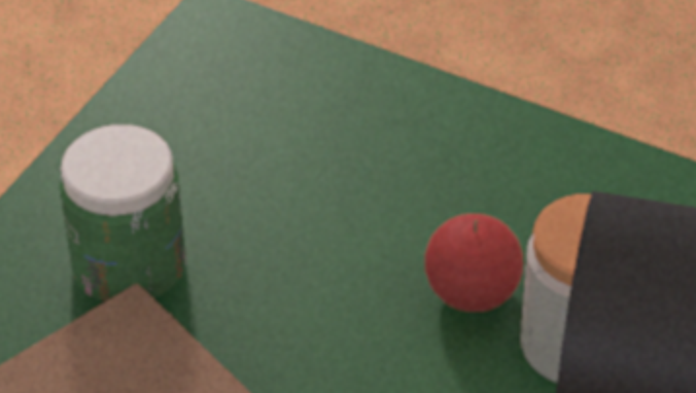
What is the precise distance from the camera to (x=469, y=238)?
1442 millimetres

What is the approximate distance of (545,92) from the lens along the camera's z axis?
2904mm

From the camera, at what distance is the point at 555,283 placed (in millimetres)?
1369

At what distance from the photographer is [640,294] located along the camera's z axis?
2.877ft

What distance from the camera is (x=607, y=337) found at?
87.9 centimetres

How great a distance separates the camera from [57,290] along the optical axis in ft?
4.907

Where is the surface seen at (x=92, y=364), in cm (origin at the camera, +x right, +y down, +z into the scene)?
(-16.8, 11.1, 141.0)

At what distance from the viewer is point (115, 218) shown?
142.2 centimetres

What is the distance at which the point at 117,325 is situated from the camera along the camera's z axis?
1.434m

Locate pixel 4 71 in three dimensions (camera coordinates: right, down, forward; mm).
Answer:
(-473, -173, 2946)

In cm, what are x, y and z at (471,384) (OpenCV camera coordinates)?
(8.2, 12.5, 143.4)

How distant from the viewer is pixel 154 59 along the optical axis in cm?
166.3

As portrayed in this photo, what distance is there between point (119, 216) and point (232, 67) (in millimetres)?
267
